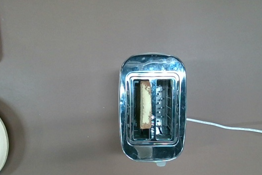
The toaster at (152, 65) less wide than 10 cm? nope
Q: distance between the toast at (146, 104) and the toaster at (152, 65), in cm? 9 cm
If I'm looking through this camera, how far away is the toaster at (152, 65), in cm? Roughly 42 cm from the viewpoint.
